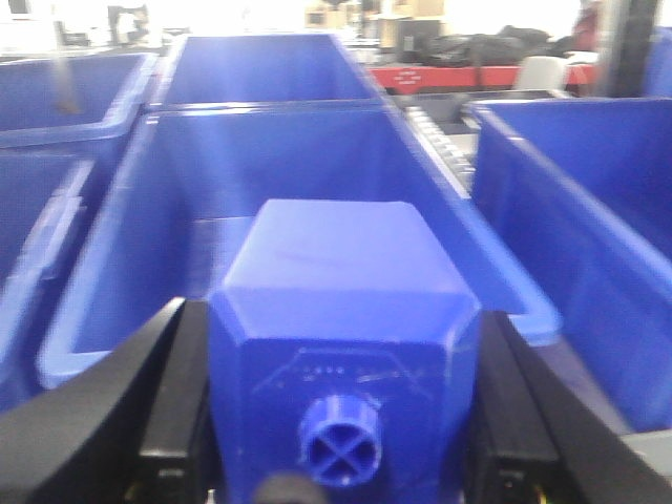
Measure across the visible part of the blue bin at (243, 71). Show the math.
Real size ≈ 33.4 cm
Edge pixels: (163, 73), (363, 69)
Apparent size = √((363 - 163)² + (73 - 69)²) = 200 px
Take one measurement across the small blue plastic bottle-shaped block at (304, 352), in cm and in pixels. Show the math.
Real size ≈ 4.2 cm
Edge pixels: (210, 352), (476, 352)
Apparent size = 476 - 210 = 266 px
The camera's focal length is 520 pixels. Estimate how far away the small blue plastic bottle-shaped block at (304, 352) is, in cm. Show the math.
Distance = focal length · real size / apparent size = 520 · 4.2 / 266 = 8.2 cm
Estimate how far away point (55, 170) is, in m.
0.594
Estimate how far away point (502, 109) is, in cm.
77.5
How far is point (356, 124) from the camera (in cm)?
73.8
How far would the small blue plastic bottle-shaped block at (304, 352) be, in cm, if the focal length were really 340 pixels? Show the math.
Distance = focal length · real size / apparent size = 340 · 4.2 / 266 = 5.4 cm
